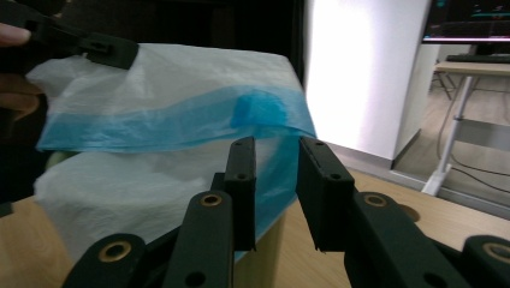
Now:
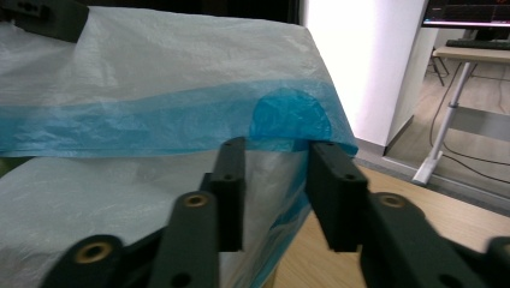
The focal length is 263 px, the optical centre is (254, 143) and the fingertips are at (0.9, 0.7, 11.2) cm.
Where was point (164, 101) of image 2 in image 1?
[184, 107]
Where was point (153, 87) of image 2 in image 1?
[176, 96]
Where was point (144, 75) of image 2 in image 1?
[169, 87]
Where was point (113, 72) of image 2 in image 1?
[151, 88]
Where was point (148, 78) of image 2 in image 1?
[172, 90]
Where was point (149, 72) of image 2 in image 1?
[173, 85]
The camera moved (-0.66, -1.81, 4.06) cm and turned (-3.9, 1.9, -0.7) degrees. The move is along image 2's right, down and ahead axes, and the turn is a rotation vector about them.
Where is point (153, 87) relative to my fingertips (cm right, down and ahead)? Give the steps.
Same point in image 1: (176, 96)
Lens distortion: small
With the camera's turn undone = (176, 96) rotated by (3.9, -1.9, 0.7) degrees = (166, 76)
Disparity in x = 166 - 153 = 13 px
Pixels from centre = 166 - 254 = -88 px
Depth = (focal length * move right - pixels from centre * move ahead) / disparity = (263 * (-0.66) - (-88) * 4.06) / 13 = (-173.58 - (-357.28)) / 13 = 183.7 / 13 = 14.1 cm
Right of the camera = (x - centre x) * depth / focal length = (153 - 254) * 14.1 / 263 = -5.4 cm
Down from the camera = (y - centre y) * depth / focal length = (87 - 143) * 14.1 / 263 = -3.0 cm
Offset = (right, down, depth) - fingertips = (-5.4, -3.0, 14.1) - (0.9, 0.7, 11.2) = (-6.3, -3.7, 2.9) cm
Would the fingertips close on that exact spot? no
